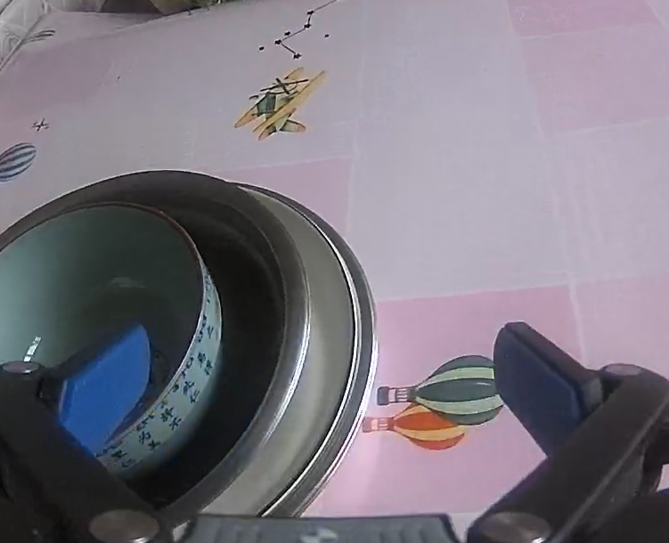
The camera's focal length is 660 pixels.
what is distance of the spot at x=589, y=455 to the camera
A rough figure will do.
Approx. 7 cm.

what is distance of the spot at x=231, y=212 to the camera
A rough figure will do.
Approx. 26 cm.

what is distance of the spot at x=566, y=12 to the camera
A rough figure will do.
Approx. 41 cm.

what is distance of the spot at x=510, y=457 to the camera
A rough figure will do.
Approx. 23 cm.

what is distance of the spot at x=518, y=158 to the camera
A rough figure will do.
Approx. 33 cm.

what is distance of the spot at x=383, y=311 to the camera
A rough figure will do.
Approx. 29 cm.

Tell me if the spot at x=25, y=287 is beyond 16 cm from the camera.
Yes.

